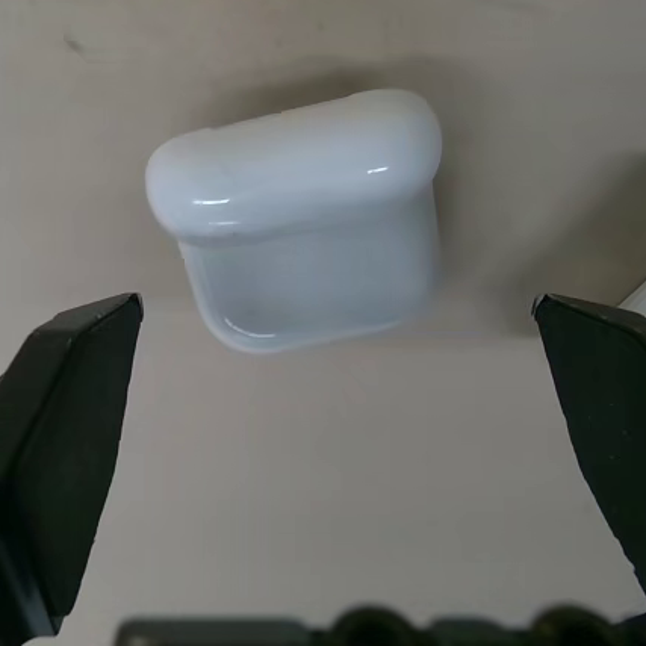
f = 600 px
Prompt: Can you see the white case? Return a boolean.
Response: true

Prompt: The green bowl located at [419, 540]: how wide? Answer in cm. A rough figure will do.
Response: no green bowl in view

